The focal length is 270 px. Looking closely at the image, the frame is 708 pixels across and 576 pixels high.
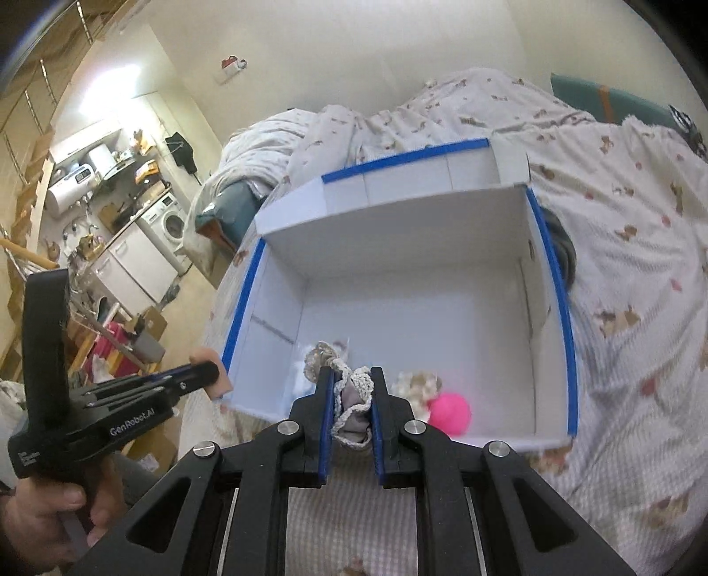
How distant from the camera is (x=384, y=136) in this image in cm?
97.0

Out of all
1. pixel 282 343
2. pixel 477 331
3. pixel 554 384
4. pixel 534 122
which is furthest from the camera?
pixel 534 122

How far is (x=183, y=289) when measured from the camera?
2.28 meters

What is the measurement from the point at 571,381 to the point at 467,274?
0.21 m

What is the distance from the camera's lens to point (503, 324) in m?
0.28

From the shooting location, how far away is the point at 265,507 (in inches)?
1.90

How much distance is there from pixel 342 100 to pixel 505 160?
1.42m

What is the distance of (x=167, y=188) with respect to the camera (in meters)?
2.40

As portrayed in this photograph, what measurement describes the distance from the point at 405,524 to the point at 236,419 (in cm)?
27.9

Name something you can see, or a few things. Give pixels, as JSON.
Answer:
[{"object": "grey lace-trimmed cloth", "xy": [352, 395]}]

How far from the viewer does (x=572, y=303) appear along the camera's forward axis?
26.5 centimetres

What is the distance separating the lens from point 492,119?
78.3 cm

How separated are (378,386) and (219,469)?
6.7cm

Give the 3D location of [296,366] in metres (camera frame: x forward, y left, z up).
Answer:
(0.380, 0.079, -0.085)

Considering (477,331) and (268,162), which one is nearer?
(477,331)

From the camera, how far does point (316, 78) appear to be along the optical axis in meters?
1.17

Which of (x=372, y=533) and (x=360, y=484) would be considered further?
(x=360, y=484)

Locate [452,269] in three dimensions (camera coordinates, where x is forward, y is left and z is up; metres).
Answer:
(0.340, -0.132, 0.050)
